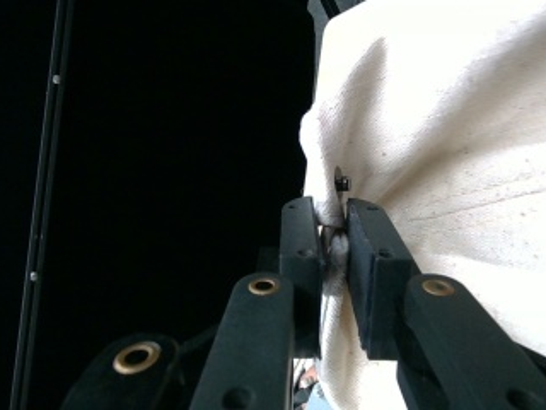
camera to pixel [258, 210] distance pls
1366mm
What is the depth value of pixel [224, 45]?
1303mm
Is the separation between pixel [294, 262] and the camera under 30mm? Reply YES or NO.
NO
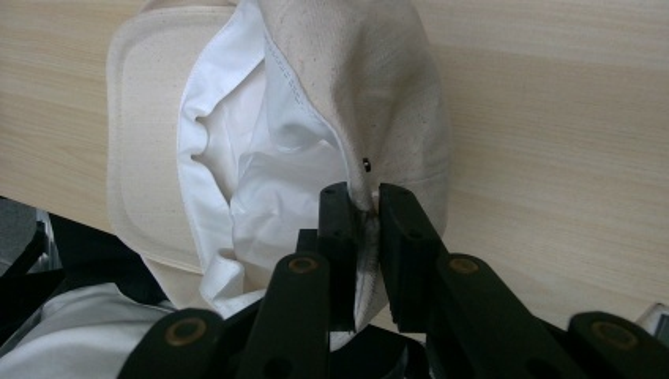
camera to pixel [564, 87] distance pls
182mm
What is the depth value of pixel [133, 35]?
263mm
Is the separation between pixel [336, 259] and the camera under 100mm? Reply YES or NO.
YES
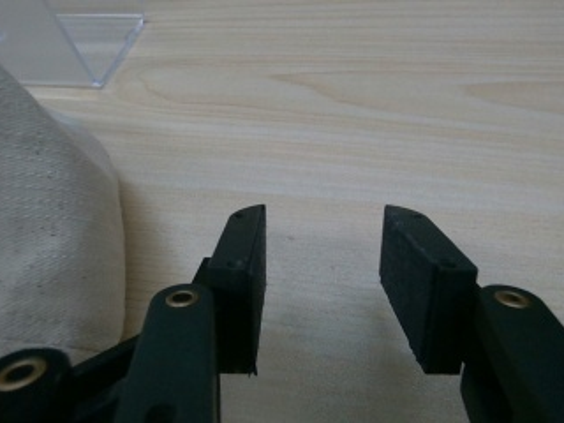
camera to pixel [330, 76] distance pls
180mm
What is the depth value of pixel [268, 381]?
109mm
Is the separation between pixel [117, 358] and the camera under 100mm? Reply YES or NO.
YES
